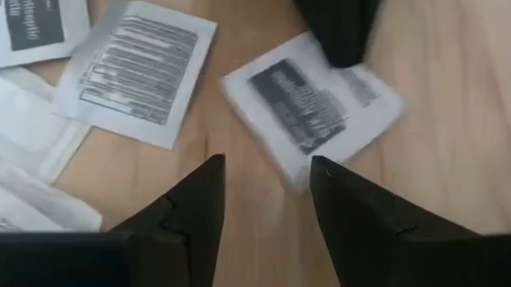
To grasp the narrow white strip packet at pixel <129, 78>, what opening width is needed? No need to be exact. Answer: 5 cm
